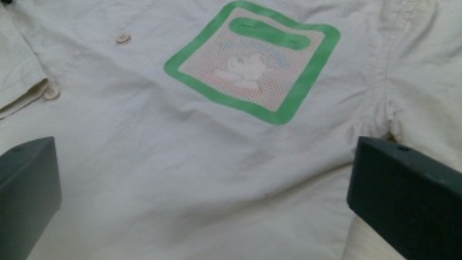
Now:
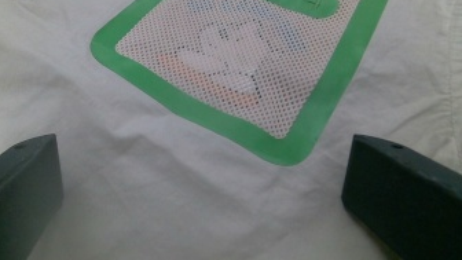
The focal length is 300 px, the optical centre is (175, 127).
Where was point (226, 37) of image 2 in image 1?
[242, 62]
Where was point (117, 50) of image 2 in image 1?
[179, 70]
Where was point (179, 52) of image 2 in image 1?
[214, 71]
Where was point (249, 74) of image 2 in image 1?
[255, 80]
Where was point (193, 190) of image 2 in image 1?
[224, 135]
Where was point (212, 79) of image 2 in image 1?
[234, 83]
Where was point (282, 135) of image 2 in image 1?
[275, 110]
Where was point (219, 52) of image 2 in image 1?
[238, 70]
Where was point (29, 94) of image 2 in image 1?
[132, 92]
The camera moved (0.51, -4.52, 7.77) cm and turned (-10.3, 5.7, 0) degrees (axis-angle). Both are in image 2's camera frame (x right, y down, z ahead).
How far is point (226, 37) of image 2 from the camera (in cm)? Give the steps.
Same point in image 1: (242, 62)
Lens distortion: small
Without the rotation = (242, 62) rotated by (10.3, -5.7, 0) degrees = (214, 4)
Disparity in y = 4 − 37 = -33 px
Pixels from centre = 4 − 127 = -123 px
Depth = (focal length × move down − pixels from centre × move ahead) / disparity = (300 × (-4.52) − (-123) × 7.77) / (-33) = (-1356 − (-955.71)) / (-33) = -400.29 / (-33) = 12.1 cm
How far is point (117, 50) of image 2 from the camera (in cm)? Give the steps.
Same point in image 1: (179, 70)
Lens distortion: small
Without the rotation = (179, 70) rotated by (10.3, -5.7, 0) degrees = (148, 11)
Disparity in y = 11 − 50 = -39 px
Pixels from centre = 11 − 127 = -116 px
Depth = (focal length × move down − pixels from centre × move ahead) / disparity = (300 × (-4.52) − (-116) × 7.77) / (-39) = (-1356 − (-901.32)) / (-39) = -454.68 / (-39) = 11.7 cm
